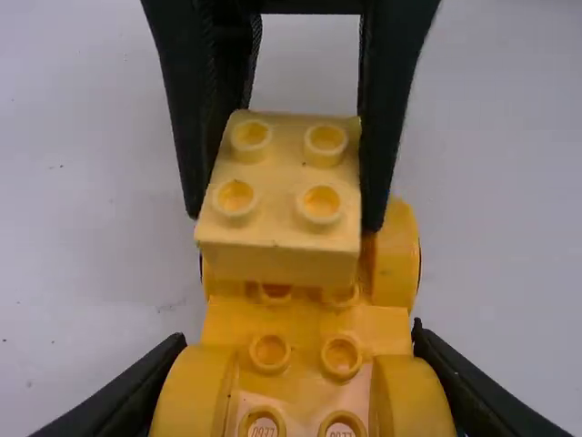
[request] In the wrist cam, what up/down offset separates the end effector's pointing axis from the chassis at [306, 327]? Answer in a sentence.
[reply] In the wrist camera image, the vertical offset of the chassis at [306, 327] from the gripper's pointing line is 1.2 cm up.
